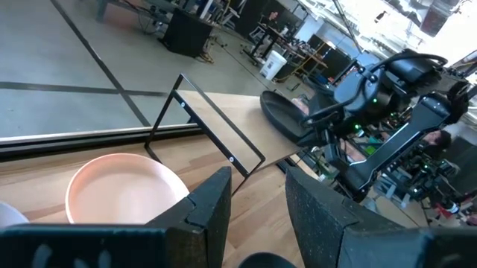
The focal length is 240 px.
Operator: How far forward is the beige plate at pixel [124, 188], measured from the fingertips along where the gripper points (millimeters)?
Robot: 238 mm.
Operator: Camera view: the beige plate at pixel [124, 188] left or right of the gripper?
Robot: Left.
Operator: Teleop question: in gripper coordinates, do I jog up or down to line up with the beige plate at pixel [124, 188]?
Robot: Down.
